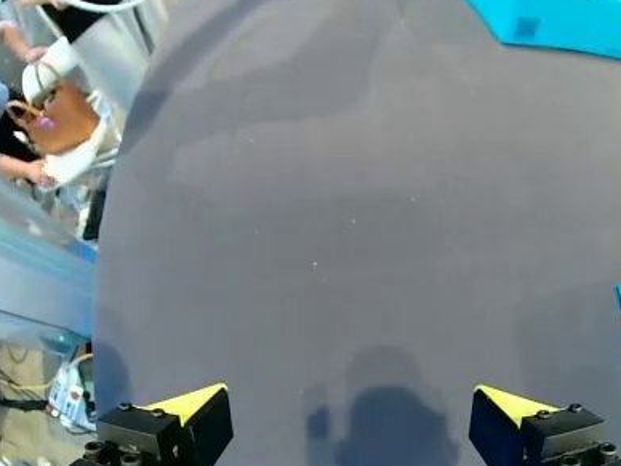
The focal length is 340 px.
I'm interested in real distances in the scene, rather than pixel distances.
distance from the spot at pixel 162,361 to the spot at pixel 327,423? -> 19.6 cm.
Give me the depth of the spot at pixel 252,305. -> 33.8 cm.
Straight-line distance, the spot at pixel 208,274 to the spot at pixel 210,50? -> 43.5 cm.
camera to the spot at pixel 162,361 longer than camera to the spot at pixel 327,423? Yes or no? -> Yes.
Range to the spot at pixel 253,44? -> 52.2 cm.
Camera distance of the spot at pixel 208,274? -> 36.2 cm.
